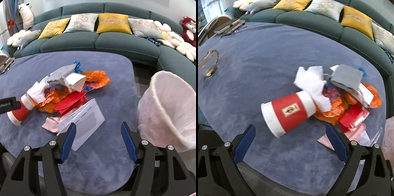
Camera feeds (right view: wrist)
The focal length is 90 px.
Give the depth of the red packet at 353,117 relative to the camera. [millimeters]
194 mm from the camera.
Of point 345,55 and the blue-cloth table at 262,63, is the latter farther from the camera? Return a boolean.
false
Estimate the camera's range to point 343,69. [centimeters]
Roughly 22.2 cm.
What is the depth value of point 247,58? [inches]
Depth: 11.0 in.
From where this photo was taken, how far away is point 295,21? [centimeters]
I'd estimate 68.6 cm.
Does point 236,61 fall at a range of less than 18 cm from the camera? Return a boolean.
false
